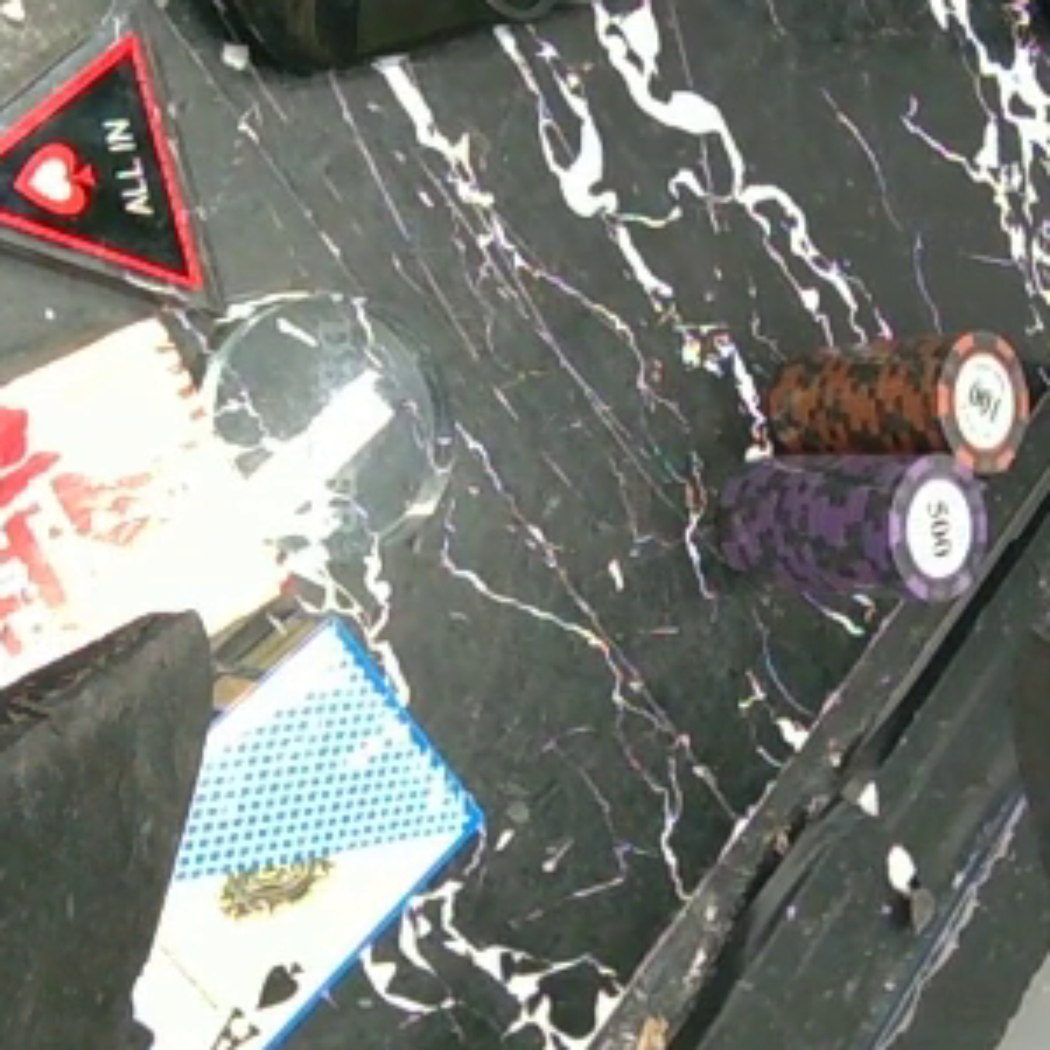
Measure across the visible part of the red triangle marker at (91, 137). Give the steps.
True size ≈ 5.5 cm
Opposite edges: (53, 262), (126, 24)
Size in the image = sqrt((126 - 53)^2 + (262 - 24)^2) = 249 px
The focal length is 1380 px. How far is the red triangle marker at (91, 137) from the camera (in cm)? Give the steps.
Distance = focal length * true size / size in the image = 1380 * 5.5 / 249 = 30.5 cm
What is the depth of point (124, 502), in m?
0.277
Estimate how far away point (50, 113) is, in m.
0.283
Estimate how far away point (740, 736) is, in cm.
41.2
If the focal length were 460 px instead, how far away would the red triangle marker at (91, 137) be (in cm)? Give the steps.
Distance = focal length * true size / size in the image = 460 * 5.5 / 249 = 10.2 cm
